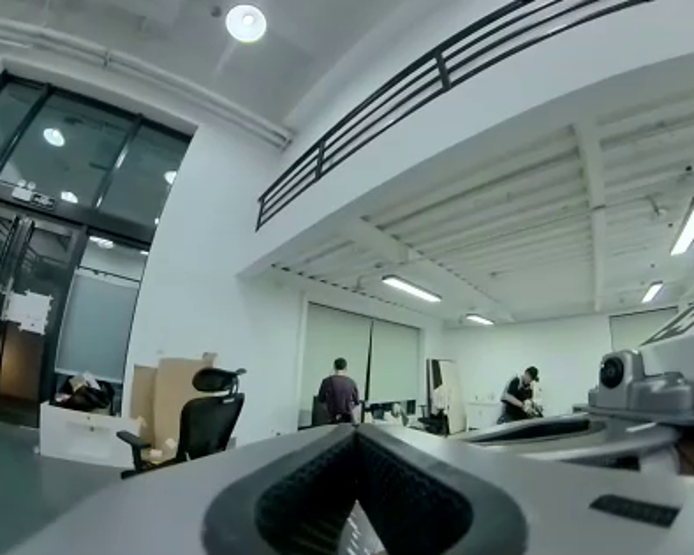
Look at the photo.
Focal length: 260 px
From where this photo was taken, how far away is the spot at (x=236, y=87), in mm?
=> 3638 mm.
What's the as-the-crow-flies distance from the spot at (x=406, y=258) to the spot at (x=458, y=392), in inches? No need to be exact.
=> 183 in.
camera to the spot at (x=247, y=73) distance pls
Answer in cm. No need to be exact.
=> 341 cm.
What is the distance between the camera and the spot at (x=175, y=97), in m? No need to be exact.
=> 3.35 m.
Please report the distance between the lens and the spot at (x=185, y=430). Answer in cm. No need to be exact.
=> 109 cm.
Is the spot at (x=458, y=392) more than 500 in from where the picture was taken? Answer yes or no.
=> No.
